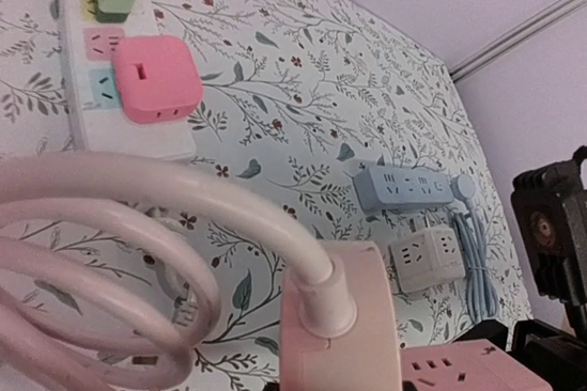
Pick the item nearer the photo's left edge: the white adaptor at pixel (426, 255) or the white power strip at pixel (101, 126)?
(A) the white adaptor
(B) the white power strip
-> B
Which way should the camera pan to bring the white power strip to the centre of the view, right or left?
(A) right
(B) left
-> B
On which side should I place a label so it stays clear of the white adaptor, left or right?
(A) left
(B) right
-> A
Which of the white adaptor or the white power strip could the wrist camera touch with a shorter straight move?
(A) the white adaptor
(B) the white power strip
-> B
